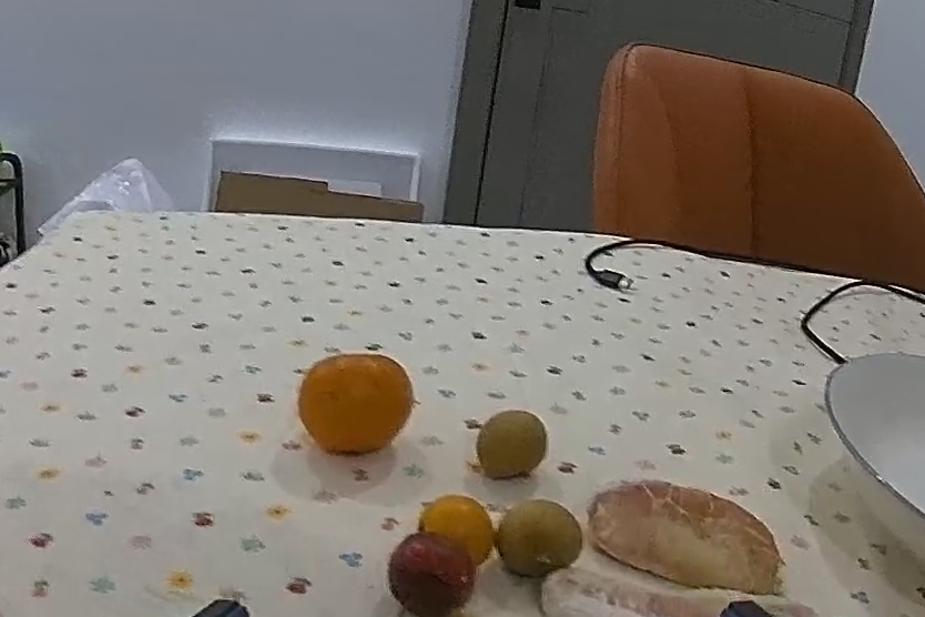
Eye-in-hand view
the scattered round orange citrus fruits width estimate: 4.5 cm
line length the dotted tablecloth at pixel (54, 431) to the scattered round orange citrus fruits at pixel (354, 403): 12.5 cm
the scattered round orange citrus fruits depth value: 30.2 cm
